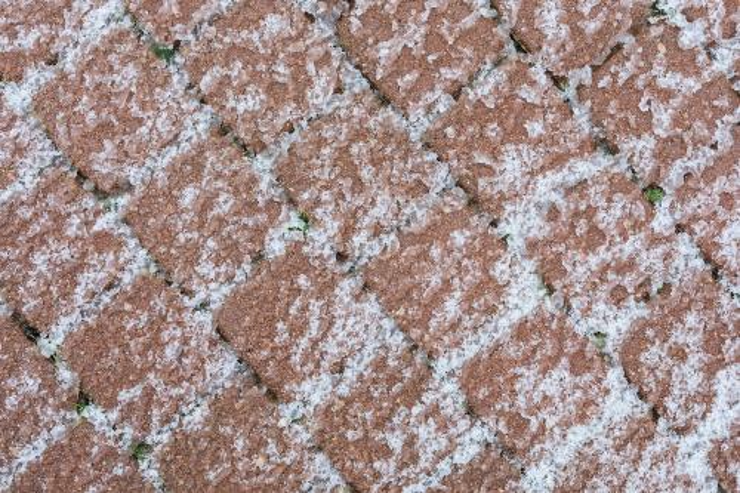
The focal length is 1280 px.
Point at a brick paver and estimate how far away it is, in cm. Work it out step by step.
Location: (237, 449)
Edge pixels: (159, 450), (311, 453)
Span in pixels = √((311 − 159)² + (453 − 450)²) = 152 px
Actual span ≈ 11.0 cm
Distance = focal length × actual span ÷ span in pixels = 1280 × 11.0 ÷ 152 = 92.6 cm
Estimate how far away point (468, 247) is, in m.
0.93
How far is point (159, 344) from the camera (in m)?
0.92
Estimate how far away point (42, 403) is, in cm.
91.6
